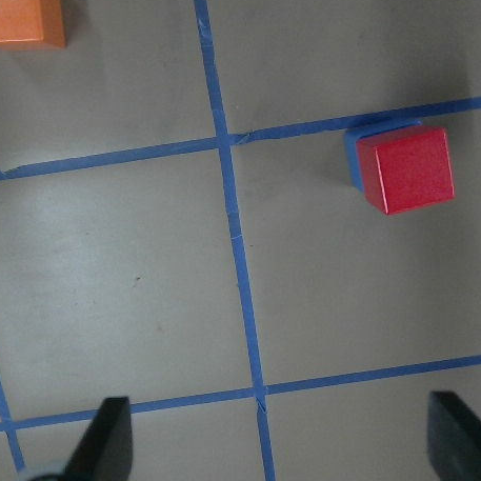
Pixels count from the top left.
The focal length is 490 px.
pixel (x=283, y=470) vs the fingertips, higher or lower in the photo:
lower
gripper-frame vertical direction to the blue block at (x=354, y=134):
up
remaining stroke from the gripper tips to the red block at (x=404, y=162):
17.4 centimeters
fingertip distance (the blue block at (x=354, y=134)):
26.7 centimeters
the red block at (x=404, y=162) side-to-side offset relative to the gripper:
9.7 centimeters right
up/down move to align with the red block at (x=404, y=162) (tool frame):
8.7 centimeters up
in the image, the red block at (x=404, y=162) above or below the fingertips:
above
